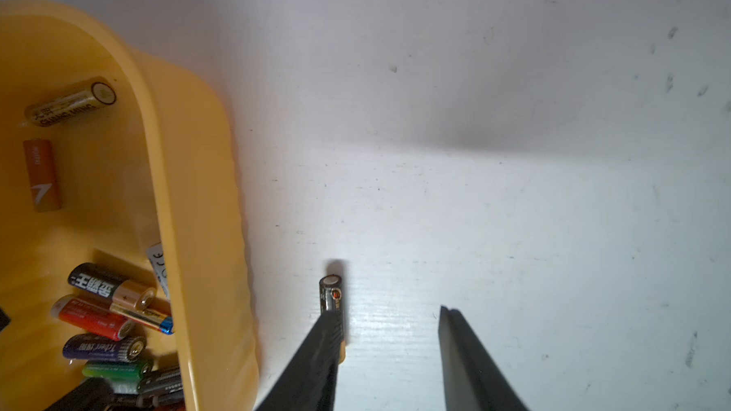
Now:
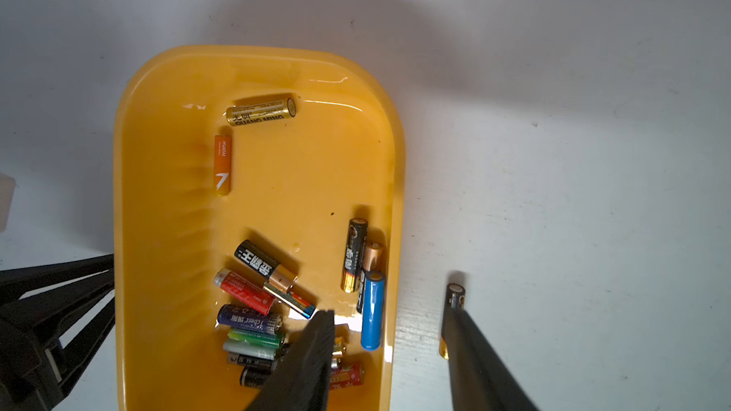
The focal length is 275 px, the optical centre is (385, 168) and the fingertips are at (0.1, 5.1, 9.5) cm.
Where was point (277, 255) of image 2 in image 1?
[126, 270]
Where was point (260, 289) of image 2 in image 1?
[109, 312]
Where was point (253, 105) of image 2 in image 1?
[56, 97]
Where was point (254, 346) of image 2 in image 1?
[114, 381]
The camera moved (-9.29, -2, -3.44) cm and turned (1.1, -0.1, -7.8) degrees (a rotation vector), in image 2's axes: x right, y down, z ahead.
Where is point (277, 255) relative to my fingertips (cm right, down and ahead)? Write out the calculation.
Match in image 1: (126, 270)
Lens distortion: small
With the camera's turn undone = (126, 270) rotated by (-1.1, 0.1, 7.8) degrees = (113, 240)
Parallax in x = 113 - 277 = -164 px
Pixels from centre = 113 - 385 = -272 px
Depth = (focal length * move right - pixels from centre * move ahead) / parallax = (275 * (-9.29) - (-272) * (-3.44)) / (-164) = (-2554.75 - 935.68) / (-164) = -3490.43 / (-164) = 21.3 cm
Right of the camera ~ -8.4 cm
Down from the camera ~ 6.3 cm
Offset = (right, down, depth) - fingertips = (-8.4, 6.3, 21.3) - (0.1, 5.1, 9.5) = (-8.5, 1.2, 11.8) cm
Between the fingers? no
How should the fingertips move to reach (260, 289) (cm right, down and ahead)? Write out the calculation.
Match in image 1: (109, 312)
Lens distortion: small
With the camera's turn undone = (109, 312) rotated by (-1.1, 0.1, 7.8) degrees = (90, 279)
Parallax in x = 90 - 260 = -170 px
Pixels from centre = 90 - 385 = -295 px
Depth = (focal length * move right - pixels from centre * move ahead) / parallax = (275 * (-9.29) - (-295) * (-3.44)) / (-170) = (-2554.75 - 1014.8) / (-170) = -3569.55 / (-170) = 21.0 cm
Right of the camera ~ -9.5 cm
Down from the camera ~ 8.6 cm
Offset = (right, down, depth) - fingertips = (-9.5, 8.6, 21.0) - (0.1, 5.1, 9.5) = (-9.6, 3.5, 11.5) cm
Between the fingers? no
